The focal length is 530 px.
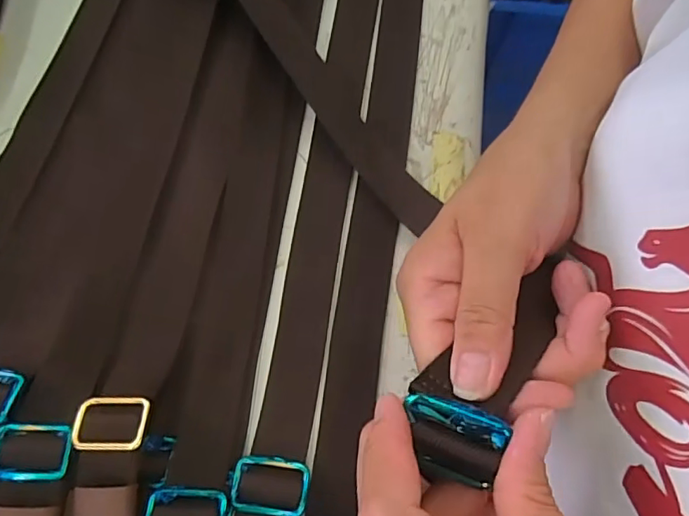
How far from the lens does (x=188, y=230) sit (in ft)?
1.206

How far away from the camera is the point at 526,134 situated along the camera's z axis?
0.805 feet

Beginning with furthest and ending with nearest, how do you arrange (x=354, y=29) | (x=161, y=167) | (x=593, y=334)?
1. (x=354, y=29)
2. (x=161, y=167)
3. (x=593, y=334)

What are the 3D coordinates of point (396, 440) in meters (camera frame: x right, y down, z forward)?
(0.018, 0.065, 0.190)

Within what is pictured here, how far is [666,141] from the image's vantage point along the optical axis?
0.708 ft

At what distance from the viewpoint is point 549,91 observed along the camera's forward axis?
0.948 feet

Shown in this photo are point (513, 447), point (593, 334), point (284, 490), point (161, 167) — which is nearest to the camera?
point (513, 447)

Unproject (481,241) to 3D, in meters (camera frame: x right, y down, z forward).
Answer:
(0.056, -0.007, 0.218)

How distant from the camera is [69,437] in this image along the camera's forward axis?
0.310 meters

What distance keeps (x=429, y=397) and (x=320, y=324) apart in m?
0.172

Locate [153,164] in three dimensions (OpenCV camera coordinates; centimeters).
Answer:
(-14.2, -6.9, 39.5)

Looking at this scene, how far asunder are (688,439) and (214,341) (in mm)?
263

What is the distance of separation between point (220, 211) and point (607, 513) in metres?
0.282

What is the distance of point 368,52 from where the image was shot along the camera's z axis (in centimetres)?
43.5

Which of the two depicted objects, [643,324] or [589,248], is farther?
[589,248]

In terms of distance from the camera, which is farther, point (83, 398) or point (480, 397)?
point (83, 398)

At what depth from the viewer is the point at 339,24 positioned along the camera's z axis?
43.6 centimetres

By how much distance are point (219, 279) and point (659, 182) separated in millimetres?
260

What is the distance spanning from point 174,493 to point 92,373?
91 millimetres

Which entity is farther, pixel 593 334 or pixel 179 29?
pixel 179 29

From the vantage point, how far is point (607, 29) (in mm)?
305

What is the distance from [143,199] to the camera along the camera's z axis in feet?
1.266

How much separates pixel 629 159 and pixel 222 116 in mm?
275
